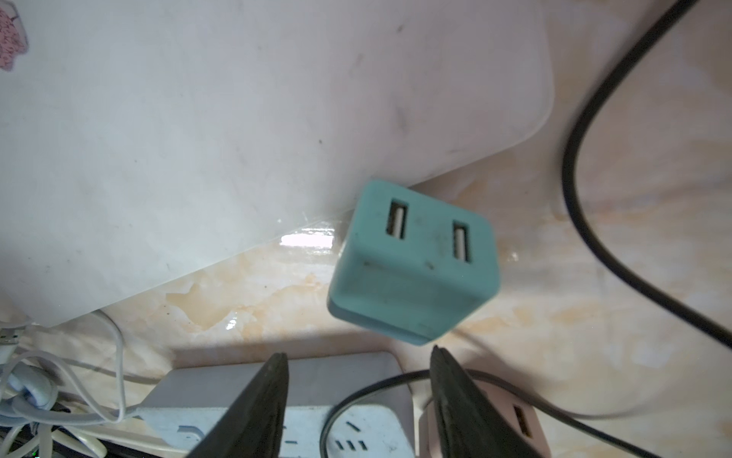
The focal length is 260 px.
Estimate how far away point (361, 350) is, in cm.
14.0
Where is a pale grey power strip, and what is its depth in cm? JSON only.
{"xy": [194, 395], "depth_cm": 15.5}
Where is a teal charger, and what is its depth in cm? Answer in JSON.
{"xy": [415, 275], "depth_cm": 6.7}
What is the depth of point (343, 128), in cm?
8.1
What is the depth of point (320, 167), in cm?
8.7
